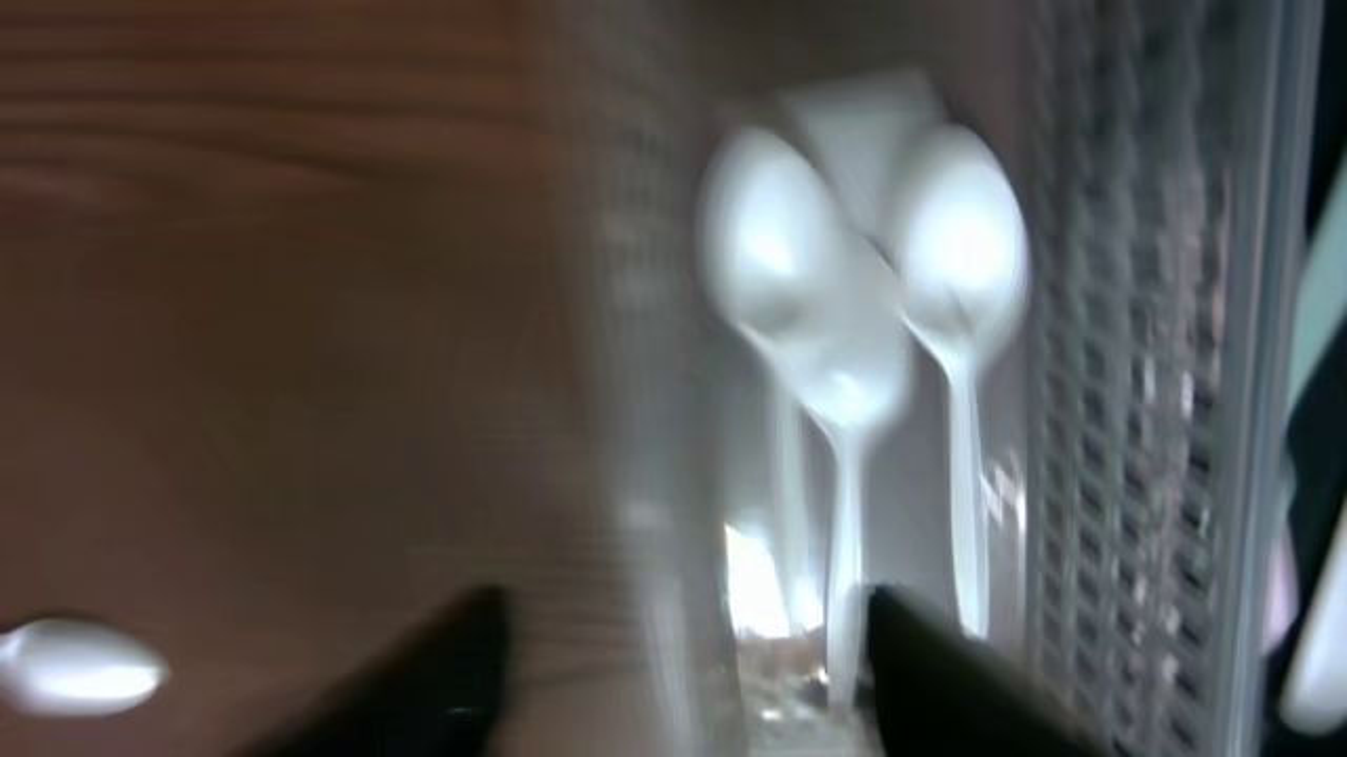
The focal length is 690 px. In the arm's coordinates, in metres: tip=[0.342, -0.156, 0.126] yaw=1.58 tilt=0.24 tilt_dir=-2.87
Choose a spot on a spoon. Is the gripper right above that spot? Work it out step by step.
Spoon: pixel (960, 255)
Going straight down, the gripper lands at: (701, 388)
Gap right in the picture ≈ 0.079 m
Gap up in the picture ≈ 0.045 m
Picture right, in the arm's axes = (cos(yaw), sin(yaw)) = (cos(1.58), sin(1.58)) = (-0.009, 1.000)
Picture up, in the arm's axes = (-sin(yaw), cos(yaw)) = (-1.000, -0.009)
Move = gap right · picture right + gap up · picture up = 0.079 · (-0.009, 1.000) + 0.045 · (-1.000, -0.009) = (-0.046, 0.079) m
Goal = tip + move = (0.342, -0.156) + (-0.046, 0.079) = (0.296, -0.077) m
Length of the move = √((-0.046)² + 0.079²) = 0.091 m
Lined up (within 0.02 m)? 0.091 ≥ 0.02, so no
